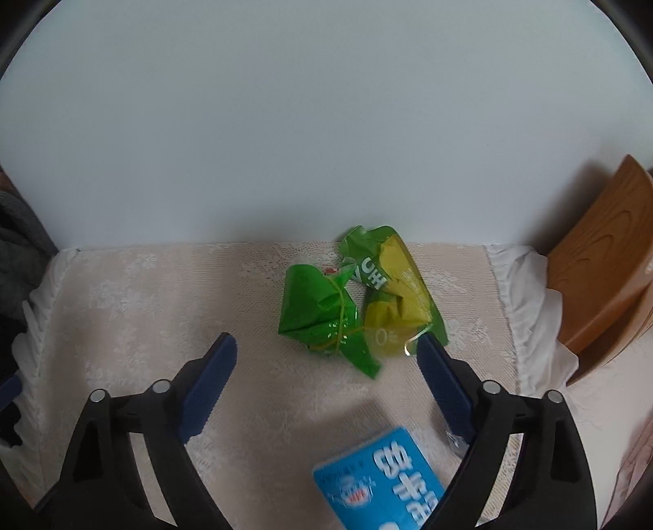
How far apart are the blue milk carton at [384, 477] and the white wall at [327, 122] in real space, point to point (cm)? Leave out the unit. 22
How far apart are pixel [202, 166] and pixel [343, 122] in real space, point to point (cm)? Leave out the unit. 11
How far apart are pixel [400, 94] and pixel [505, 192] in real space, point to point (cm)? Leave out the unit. 14
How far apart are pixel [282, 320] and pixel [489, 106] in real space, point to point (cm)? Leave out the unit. 21
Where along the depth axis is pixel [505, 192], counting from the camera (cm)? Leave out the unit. 18
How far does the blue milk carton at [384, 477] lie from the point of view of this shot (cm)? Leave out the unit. 10
